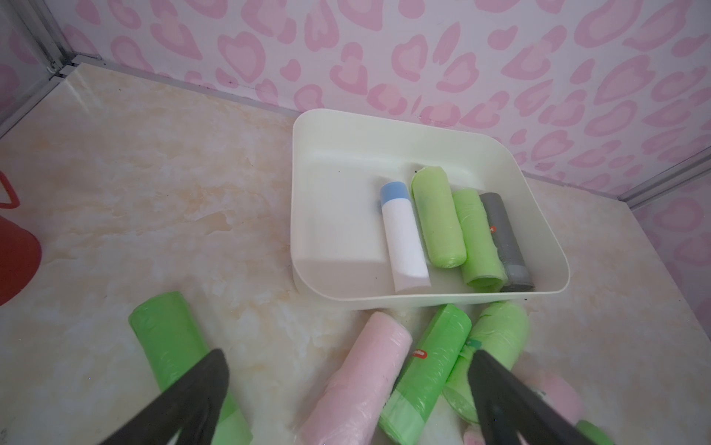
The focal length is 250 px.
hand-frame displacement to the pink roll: right 0.9 cm, then down 14.3 cm, then forward 8.3 cm
